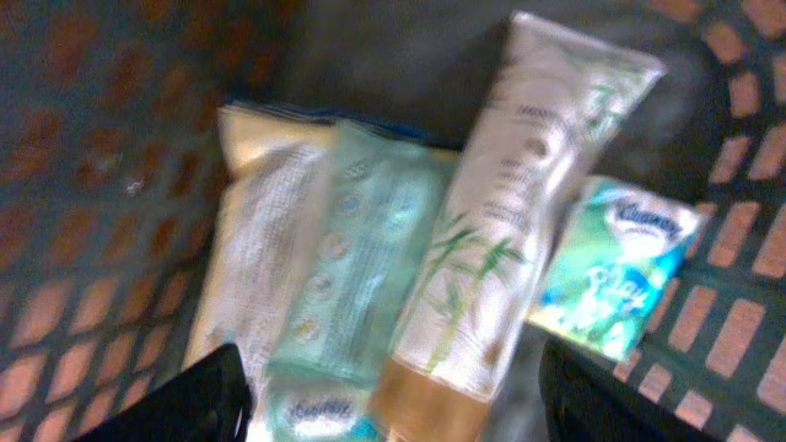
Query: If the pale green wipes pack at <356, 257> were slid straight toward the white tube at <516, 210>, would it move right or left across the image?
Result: right
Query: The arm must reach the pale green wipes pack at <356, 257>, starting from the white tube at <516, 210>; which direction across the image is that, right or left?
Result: left
